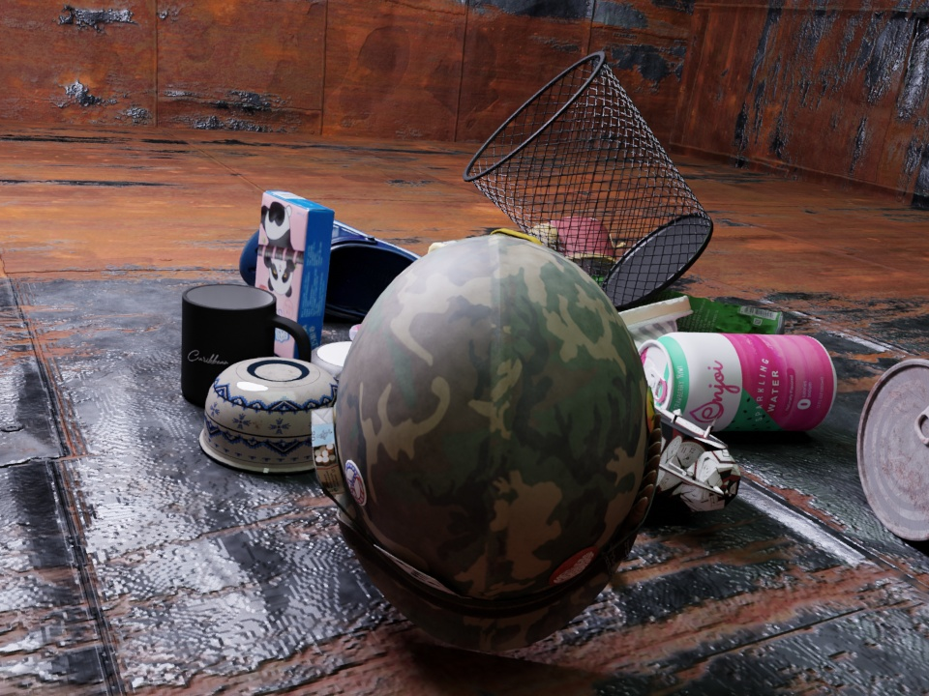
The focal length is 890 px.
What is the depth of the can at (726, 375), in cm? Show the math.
Edges: (646, 377), (837, 382)
True size ~ 17.2 cm
Size in the image = sqrt((837 - 646)**2 + (382 - 377)**2) = 191 px
Depth = focal length * true size / size in the image = 890 * 17.2 / 191 = 80.1 cm
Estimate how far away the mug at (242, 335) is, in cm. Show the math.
Edges: (180, 348), (311, 348)
True size ~ 11.1 cm
Size in the image = 311 - 180 = 131 px
Depth = focal length * true size / size in the image = 890 * 11.1 / 131 = 75.4 cm
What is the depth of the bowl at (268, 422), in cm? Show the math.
Edges: (205, 401), (334, 401)
True size ~ 10.0 cm
Size in the image = 334 - 205 = 129 px
Depth = focal length * true size / size in the image = 890 * 10.0 / 129 = 69.0 cm
